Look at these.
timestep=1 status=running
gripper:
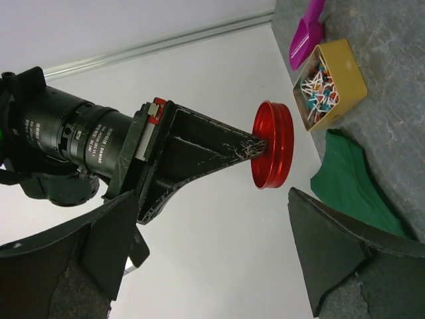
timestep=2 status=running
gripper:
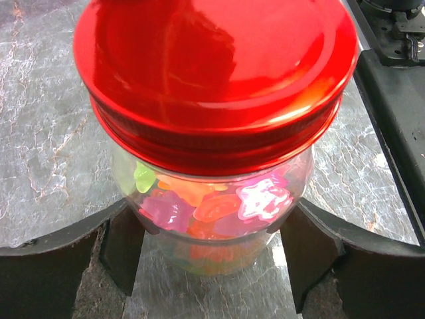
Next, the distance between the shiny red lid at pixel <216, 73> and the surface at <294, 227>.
8.7 centimeters
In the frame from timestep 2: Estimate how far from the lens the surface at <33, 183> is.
18.5 centimeters
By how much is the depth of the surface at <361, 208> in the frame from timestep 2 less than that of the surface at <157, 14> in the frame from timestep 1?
52.3 centimeters
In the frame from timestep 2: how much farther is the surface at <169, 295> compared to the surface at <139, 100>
10.1 centimeters
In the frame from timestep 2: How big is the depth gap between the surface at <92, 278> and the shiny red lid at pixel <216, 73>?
3.0 centimeters
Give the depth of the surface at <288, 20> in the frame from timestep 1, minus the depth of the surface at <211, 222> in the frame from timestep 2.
59.0 centimeters
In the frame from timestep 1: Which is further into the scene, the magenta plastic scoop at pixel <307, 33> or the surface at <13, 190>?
the surface at <13, 190>
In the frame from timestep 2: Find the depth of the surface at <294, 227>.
11.5 centimeters
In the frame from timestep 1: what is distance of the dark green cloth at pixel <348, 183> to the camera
53.0 centimeters
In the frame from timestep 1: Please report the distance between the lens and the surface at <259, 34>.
80.7 centimeters
